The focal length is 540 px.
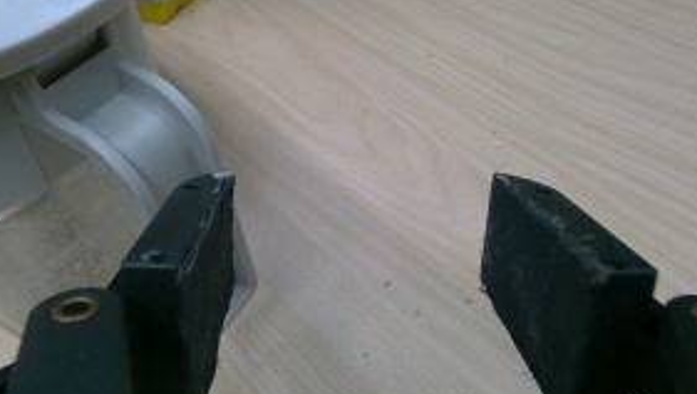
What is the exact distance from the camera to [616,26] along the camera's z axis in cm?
29.2

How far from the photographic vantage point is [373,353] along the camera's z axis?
0.558ft

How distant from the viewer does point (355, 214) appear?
204 millimetres

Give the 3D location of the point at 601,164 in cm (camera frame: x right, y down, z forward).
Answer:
(10.2, -1.3, 22.5)

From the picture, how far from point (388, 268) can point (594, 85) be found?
14.4 cm

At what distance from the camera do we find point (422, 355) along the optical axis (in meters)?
0.17

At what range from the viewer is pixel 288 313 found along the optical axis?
17.7 cm

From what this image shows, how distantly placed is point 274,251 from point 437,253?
0.06 m

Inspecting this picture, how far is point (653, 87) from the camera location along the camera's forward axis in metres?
0.26

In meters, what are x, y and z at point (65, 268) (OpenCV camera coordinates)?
(-0.076, 0.019, 0.139)

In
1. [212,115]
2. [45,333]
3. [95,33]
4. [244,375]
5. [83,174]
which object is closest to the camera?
[45,333]

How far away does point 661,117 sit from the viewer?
0.24 m

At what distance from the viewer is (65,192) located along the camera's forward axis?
123 mm

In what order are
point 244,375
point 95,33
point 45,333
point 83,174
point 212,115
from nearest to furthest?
point 45,333, point 95,33, point 83,174, point 244,375, point 212,115

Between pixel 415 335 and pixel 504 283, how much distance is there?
0.266 feet

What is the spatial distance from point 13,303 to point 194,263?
0.339ft

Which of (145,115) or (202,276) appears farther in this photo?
(145,115)

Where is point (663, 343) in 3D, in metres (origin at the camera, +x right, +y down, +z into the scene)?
(0.038, 0.018, 0.069)

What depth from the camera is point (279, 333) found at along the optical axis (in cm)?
17.3

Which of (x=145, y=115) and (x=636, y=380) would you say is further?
(x=145, y=115)

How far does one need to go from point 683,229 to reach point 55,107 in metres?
0.21

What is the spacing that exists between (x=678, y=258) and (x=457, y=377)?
9.3 centimetres

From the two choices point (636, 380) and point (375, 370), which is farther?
point (375, 370)
